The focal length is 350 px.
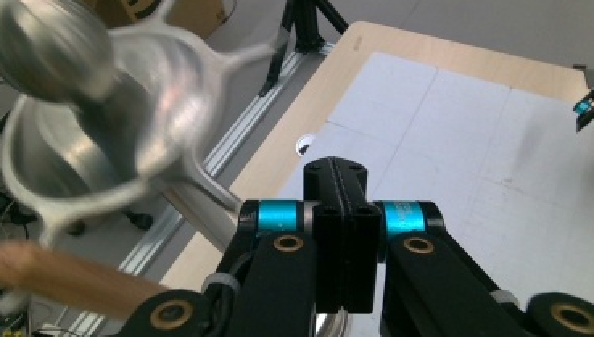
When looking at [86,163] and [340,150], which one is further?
[340,150]

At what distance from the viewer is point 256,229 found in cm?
8.8

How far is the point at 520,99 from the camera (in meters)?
0.576

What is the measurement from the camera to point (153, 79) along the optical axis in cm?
12.4

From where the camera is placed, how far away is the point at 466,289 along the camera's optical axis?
0.059 metres

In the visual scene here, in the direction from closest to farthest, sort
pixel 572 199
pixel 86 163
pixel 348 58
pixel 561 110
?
pixel 86 163, pixel 572 199, pixel 561 110, pixel 348 58

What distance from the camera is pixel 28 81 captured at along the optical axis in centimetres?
9.6

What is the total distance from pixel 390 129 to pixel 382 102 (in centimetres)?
6.2

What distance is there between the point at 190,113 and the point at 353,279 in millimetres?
73

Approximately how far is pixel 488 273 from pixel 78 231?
1.350 m

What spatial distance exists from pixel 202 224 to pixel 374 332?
0.320 m

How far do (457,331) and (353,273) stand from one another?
39 millimetres

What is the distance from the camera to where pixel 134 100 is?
11.8cm

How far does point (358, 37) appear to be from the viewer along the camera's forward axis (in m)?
0.740

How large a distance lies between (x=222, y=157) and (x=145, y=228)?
1.260 feet

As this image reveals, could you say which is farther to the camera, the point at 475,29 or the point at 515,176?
the point at 475,29

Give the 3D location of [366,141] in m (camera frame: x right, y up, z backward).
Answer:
(0.113, 0.045, -0.573)

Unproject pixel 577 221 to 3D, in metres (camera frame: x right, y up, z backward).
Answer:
(0.371, -0.070, -0.459)

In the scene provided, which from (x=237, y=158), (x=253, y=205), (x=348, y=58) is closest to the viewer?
(x=253, y=205)

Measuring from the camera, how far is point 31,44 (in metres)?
0.092

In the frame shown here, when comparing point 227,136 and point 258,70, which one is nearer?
point 227,136

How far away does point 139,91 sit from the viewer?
120mm

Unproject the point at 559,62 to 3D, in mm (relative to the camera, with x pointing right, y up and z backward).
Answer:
(1052, 426, -1390)
